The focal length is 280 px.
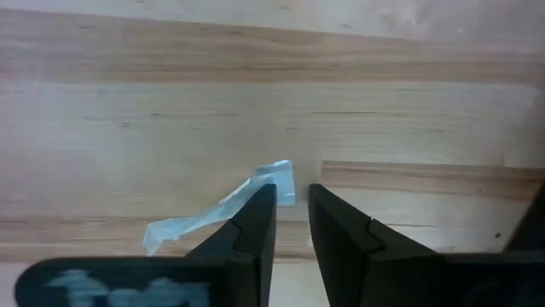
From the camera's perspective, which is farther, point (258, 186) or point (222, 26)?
point (258, 186)

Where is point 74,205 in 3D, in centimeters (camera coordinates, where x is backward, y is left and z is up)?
(-10.3, 7.4, -1.9)

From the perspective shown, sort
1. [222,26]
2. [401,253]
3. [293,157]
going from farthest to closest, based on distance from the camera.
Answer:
[293,157]
[222,26]
[401,253]

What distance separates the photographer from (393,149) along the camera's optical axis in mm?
102

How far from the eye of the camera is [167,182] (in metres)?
0.101

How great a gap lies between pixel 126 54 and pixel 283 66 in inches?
1.85

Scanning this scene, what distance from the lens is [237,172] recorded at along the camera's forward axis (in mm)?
102

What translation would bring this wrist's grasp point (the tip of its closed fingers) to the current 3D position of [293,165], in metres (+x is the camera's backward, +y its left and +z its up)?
(0.007, 0.003, 0.014)

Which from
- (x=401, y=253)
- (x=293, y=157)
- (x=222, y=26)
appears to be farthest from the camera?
(x=293, y=157)

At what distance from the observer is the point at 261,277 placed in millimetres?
65

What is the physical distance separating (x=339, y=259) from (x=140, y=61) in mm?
82

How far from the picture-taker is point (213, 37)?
81 millimetres

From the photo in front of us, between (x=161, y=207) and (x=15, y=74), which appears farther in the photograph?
(x=161, y=207)

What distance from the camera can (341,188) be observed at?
10.9cm

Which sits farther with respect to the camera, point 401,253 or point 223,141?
point 223,141

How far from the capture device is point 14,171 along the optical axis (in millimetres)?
96

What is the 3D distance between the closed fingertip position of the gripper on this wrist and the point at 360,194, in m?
0.025

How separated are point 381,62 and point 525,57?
0.048 m

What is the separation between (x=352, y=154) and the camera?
102 millimetres

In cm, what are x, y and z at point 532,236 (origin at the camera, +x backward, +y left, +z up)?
(-12.3, -11.6, -3.7)

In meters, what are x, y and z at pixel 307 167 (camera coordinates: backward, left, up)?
(-0.103, -0.013, -0.005)

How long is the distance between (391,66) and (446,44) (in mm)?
18

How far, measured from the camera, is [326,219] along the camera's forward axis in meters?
0.087

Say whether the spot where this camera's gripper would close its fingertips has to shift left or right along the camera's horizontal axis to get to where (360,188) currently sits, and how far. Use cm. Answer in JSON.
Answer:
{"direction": "right", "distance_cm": 2.4}

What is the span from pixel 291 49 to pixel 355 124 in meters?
0.034

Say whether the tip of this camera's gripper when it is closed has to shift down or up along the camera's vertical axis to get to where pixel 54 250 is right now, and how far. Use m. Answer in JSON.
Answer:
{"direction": "down", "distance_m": 0.021}

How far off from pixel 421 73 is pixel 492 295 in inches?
2.90
